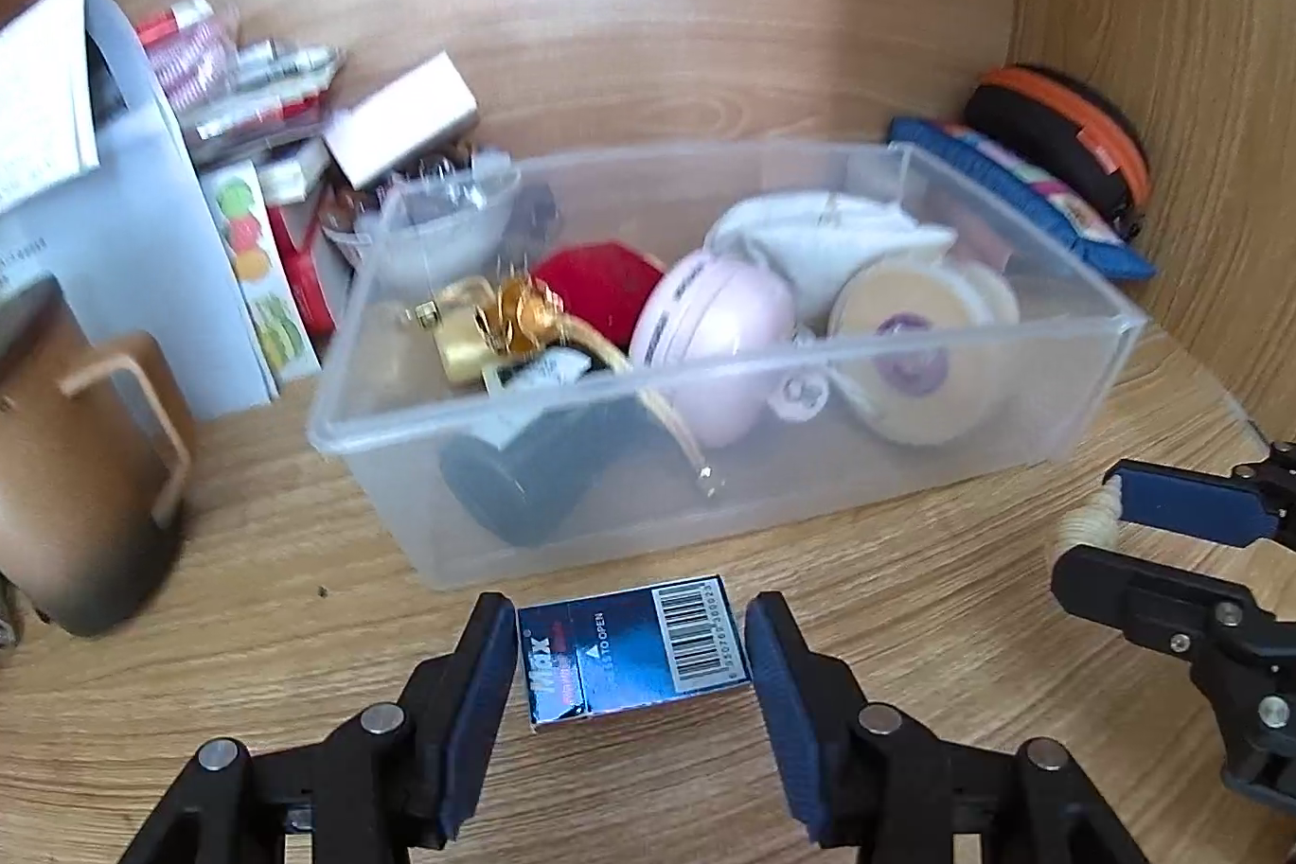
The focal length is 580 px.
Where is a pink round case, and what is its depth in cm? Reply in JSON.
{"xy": [711, 333], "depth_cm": 16.5}
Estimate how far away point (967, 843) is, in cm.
11.2
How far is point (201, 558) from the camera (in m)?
0.178
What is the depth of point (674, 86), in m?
0.317
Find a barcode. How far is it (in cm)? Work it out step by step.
Location: (696, 635)
Edge pixels: (664, 642), (733, 625)
Size in the image = √((733 - 664)² + (642 - 625)²) = 71 px
Physical size ≈ 1.5 cm
Depth = focal length × physical size / size in the image = 580 × 1.5 / 71 = 12.3 cm
